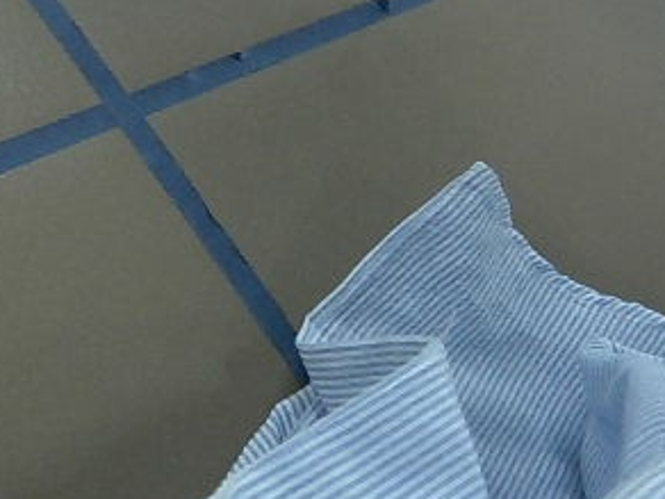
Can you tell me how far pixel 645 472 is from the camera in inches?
9.79

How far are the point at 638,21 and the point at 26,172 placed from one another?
0.292 m

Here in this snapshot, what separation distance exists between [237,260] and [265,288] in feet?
0.040

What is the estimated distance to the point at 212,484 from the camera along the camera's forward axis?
0.295m

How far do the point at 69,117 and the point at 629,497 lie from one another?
20.1cm

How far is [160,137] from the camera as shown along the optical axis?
0.345 metres

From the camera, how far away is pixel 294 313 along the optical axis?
33.4cm

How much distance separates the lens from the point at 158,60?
360 millimetres

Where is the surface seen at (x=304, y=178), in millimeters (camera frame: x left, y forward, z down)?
(10, 362, -24)

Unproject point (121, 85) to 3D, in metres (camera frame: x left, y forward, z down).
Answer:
(0.070, 0.349, -0.055)

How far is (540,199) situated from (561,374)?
75 millimetres

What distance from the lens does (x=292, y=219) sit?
0.352 metres

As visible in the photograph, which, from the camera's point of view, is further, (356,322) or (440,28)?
(440,28)

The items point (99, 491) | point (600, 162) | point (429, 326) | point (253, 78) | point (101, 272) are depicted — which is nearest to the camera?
point (99, 491)

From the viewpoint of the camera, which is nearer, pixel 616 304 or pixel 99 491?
pixel 99 491

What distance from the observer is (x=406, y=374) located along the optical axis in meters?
0.242

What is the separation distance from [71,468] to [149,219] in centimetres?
8.4

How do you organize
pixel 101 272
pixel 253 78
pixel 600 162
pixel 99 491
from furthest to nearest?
pixel 600 162
pixel 253 78
pixel 101 272
pixel 99 491

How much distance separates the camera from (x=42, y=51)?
1.121 feet

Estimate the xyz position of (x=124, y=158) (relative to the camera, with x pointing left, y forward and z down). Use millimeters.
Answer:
(67, 335, -29)

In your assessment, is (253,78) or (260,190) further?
(253,78)

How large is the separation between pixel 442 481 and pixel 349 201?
0.480 feet

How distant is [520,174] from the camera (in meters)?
0.406
